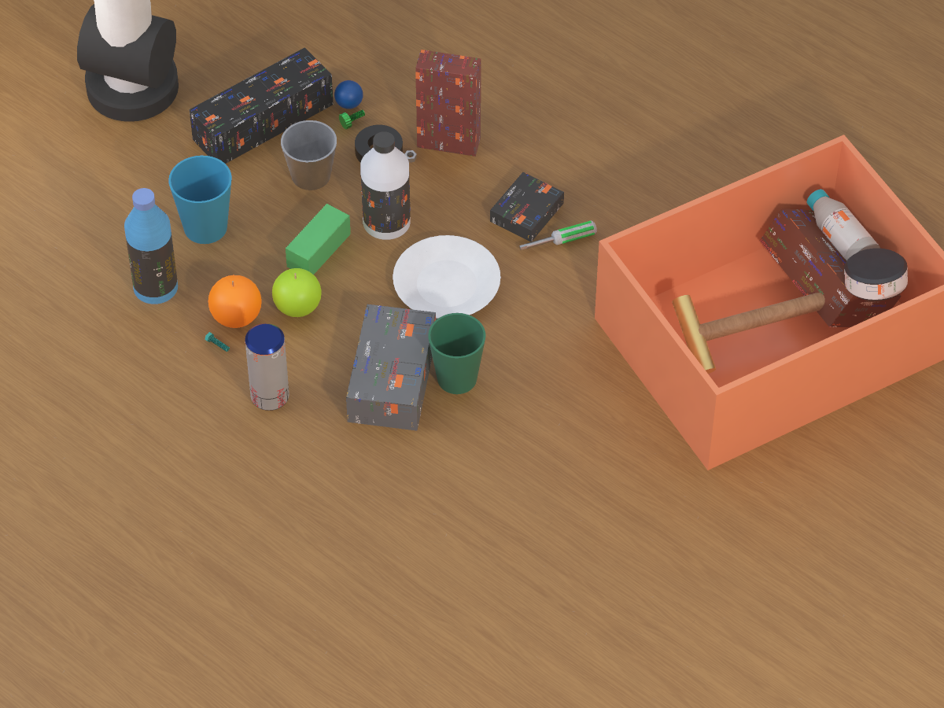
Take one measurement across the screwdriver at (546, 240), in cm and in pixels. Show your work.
Physical span: about 11.5 cm
Opposite edges: (519, 248), (596, 226)
Span in pixels = sqrt((596 - 519)^2 + (248 - 226)^2) = 80 px
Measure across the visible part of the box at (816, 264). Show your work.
Physical span: about 19.4 cm
Opposite edges: (773, 222), (871, 317)
Span in pixels = sqrt((871 - 773)^2 + (317 - 222)^2) = 136 px
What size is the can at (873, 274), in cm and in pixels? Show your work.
Physical span: about 8.4 cm
Opposite edges: (845, 276), (907, 272)
Span in pixels = sqrt((907 - 845)^2 + (276 - 272)^2) = 62 px
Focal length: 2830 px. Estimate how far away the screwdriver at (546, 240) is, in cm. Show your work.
Depth = focal length * physical span / span in pixels = 2830 * 11.5 / 80 = 406.8 cm
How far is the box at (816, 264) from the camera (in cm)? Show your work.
Depth = focal length * physical span / span in pixels = 2830 * 19.4 / 136 = 403.7 cm
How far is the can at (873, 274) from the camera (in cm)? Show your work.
Depth = focal length * physical span / span in pixels = 2830 * 8.4 / 62 = 383.4 cm
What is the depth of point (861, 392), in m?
3.89
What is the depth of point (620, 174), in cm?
415.0
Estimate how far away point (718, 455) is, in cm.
381.2
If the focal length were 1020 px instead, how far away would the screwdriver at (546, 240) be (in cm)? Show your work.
Depth = focal length * physical span / span in pixels = 1020 * 11.5 / 80 = 146.6 cm
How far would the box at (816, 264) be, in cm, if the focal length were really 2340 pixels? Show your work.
Depth = focal length * physical span / span in pixels = 2340 * 19.4 / 136 = 333.8 cm
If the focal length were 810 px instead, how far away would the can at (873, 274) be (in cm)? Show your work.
Depth = focal length * physical span / span in pixels = 810 * 8.4 / 62 = 109.7 cm
